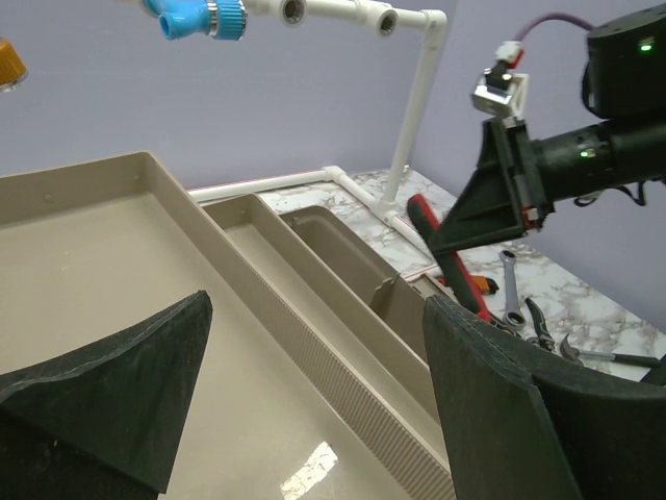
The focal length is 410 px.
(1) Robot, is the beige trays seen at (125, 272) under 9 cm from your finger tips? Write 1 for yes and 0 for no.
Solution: 0
